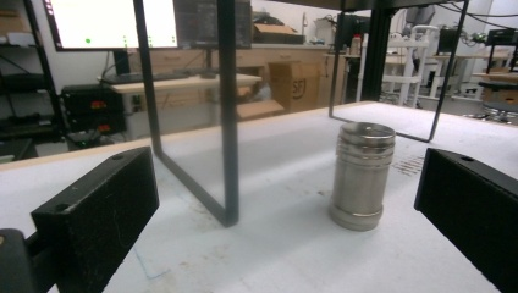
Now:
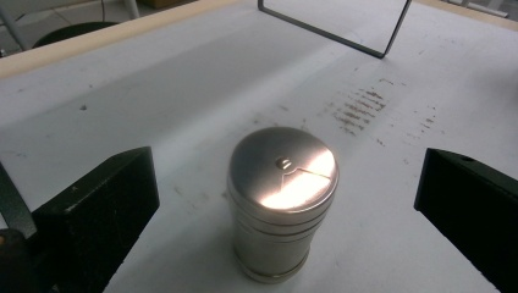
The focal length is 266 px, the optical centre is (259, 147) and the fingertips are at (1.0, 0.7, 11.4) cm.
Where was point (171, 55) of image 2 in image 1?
[273, 134]
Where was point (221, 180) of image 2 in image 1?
[315, 186]
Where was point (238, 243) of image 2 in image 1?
[339, 188]
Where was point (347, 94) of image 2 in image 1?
[402, 157]
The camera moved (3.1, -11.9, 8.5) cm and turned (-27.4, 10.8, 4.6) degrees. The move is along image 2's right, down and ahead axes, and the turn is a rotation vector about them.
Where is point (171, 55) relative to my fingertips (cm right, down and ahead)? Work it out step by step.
In image 1: (273, 134)
Lens distortion: small
Without the rotation = (273, 134) rotated by (27.4, -10.8, -4.6) degrees = (213, -8)
Parallax in y = -8 − 55 = -63 px
Pixels from centre = -8 − 147 = -155 px
Depth = (focal length × move down − pixels from centre × move ahead) / parallax = (266 × (-11.9) − (-155) × 8.5) / (-63) = (-3165.4 − (-1317.5)) / (-63) = -1847.9 / (-63) = 29.3 cm
Right of the camera = (x − centre x) × depth / focal length = (171 − 259) × 29.3 / 266 = -9.7 cm
Down from the camera = (y − centre y) × depth / focal length = (55 − 147) × 29.3 / 266 = -10.1 cm
Offset = (right, down, depth) − fingertips = (-9.7, -10.1, 29.3) − (1.0, 0.7, 11.4) = (-10.7, -10.8, 17.9) cm
Is that point where the fingertips would close? no
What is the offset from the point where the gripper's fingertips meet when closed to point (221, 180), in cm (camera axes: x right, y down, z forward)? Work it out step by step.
In image 1: (315, 186)
Lens distortion: small
Without the rotation = (315, 186) rotated by (27.4, -10.8, -4.6) degrees = (262, 53)
Parallax in y = 53 − 180 = -127 px
Pixels from centre = 53 − 147 = -94 px
Depth = (focal length × move down − pixels from centre × move ahead) / parallax = (266 × (-11.9) − (-94) × 8.5) / (-127) = (-3165.4 − (-799)) / (-127) = -2366.4 / (-127) = 18.6 cm
Right of the camera = (x − centre x) × depth / focal length = (221 − 259) × 18.6 / 266 = -2.7 cm
Down from the camera = (y − centre y) × depth / focal length = (180 − 147) × 18.6 / 266 = 2.3 cm
Offset = (right, down, depth) − fingertips = (-2.7, 2.3, 18.6) − (1.0, 0.7, 11.4) = (-3.7, 1.6, 7.2) cm
Is that point where the fingertips would close? no
